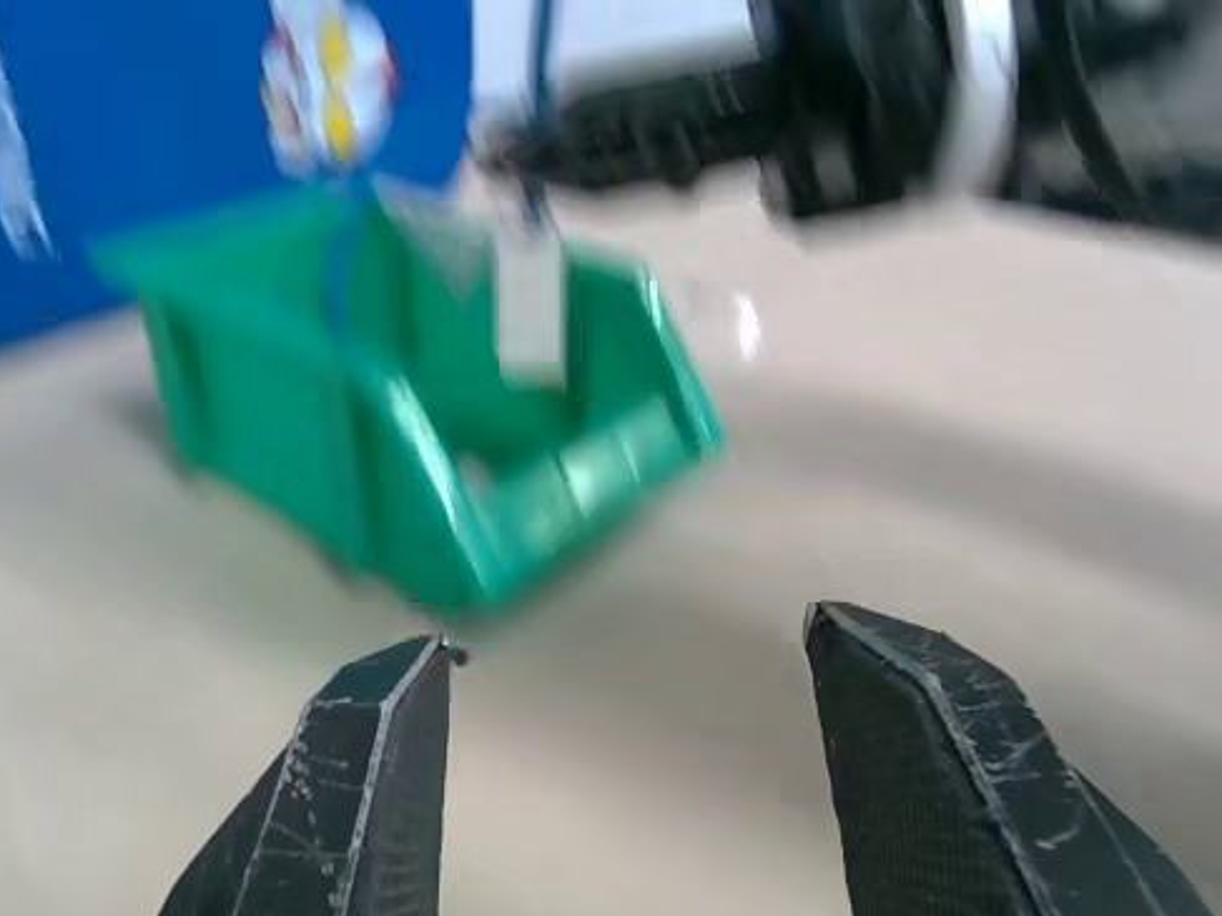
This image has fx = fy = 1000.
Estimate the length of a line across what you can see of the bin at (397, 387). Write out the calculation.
Physical span ≈ 15.8 cm
Opposite edges: (203, 471), (653, 279)
Span in pixels = √((653 - 203)² + (471 - 279)²) = 489 px
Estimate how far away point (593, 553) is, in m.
0.311
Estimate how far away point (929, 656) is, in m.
0.080
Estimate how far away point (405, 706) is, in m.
0.081
